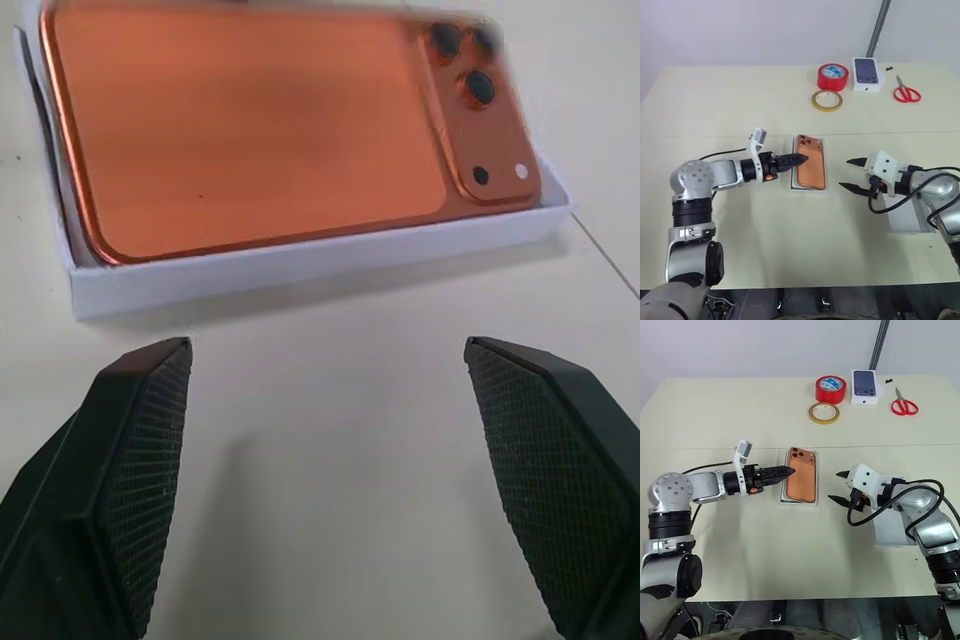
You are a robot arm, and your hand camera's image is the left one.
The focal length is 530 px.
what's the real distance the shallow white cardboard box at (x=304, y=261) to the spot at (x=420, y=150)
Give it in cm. Straight line: 6.9 cm.
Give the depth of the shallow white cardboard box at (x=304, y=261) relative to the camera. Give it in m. Roughly 0.170 m.
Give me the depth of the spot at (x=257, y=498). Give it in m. Estimated at 0.135 m.
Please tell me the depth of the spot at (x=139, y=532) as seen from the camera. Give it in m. The depth is 0.067 m.
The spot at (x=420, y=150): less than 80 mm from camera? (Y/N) N
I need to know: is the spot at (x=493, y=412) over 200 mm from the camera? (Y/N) N
